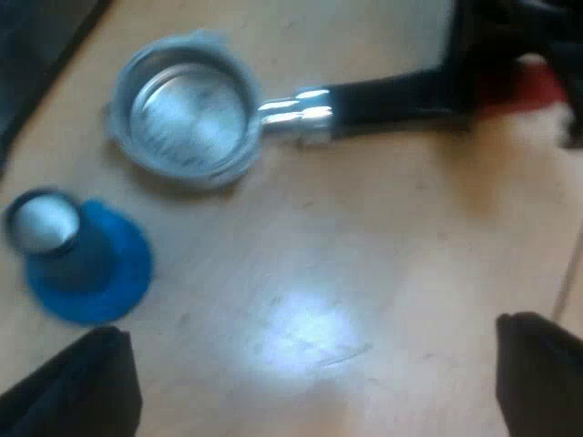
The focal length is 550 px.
Question: Is the separation between the point at [351, 303] and the camera under 0.1 metres? Answer yes or no.
Answer: No

Question: Is it more than 0.4 metres from the camera to the point at [329, 410]? Answer yes or no.
Answer: No

Question: How far away does the point at [324, 86] sit from the point where this was shot (meters)? Leave out the unit.
Answer: 0.272

Question: Please give distance of the point at [351, 303] from the point at [324, 86]. Give it in meters. Leave out the unit.
Answer: 0.108

Question: Is the point at [514, 167] nearer the camera than the point at [231, 299] is? Answer yes or no.
Answer: No

Question: I'd like the distance from the camera to the point at [259, 89]. Give it in meters. Leave out the unit.
Answer: 0.269

Question: Is the point at [324, 91] in excess of 0.5 metres from the lens? Answer yes or no.
Answer: No

